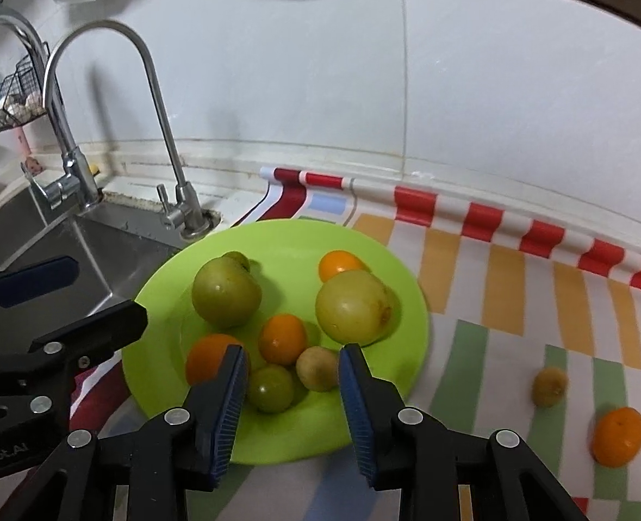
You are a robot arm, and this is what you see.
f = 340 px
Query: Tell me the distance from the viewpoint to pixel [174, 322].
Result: 233 mm
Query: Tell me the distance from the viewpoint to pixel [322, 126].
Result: 334 mm
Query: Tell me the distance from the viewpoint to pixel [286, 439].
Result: 161 mm
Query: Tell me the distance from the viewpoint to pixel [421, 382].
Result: 200 mm
